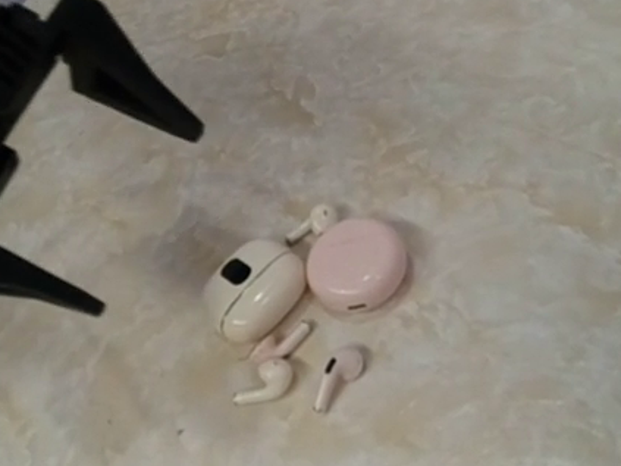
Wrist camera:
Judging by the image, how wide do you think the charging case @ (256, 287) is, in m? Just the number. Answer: 0.051
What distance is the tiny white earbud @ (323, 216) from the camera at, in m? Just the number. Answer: 0.386
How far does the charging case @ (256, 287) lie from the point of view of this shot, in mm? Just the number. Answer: 358
